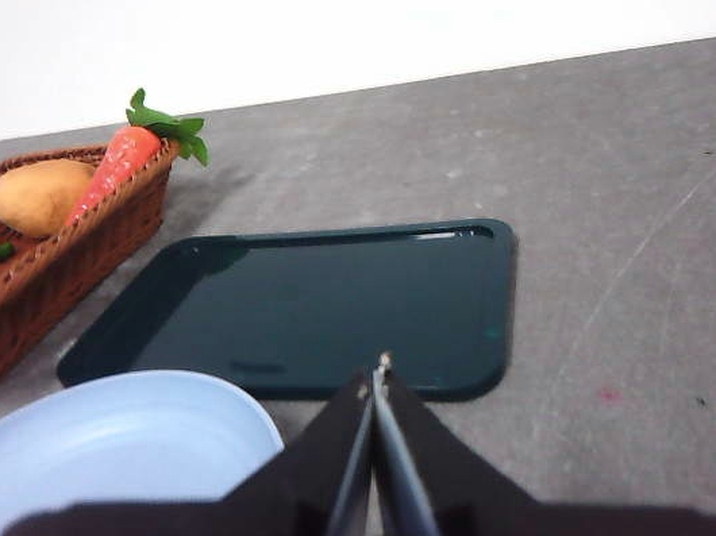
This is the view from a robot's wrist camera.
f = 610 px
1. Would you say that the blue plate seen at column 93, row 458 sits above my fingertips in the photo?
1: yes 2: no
2: no
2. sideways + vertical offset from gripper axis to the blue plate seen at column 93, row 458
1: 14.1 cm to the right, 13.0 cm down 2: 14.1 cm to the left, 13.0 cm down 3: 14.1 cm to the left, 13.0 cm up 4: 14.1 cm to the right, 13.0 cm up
2: 14.1 cm to the left, 13.0 cm down
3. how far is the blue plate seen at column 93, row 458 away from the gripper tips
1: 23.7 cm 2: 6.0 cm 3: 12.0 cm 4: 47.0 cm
1: 23.7 cm
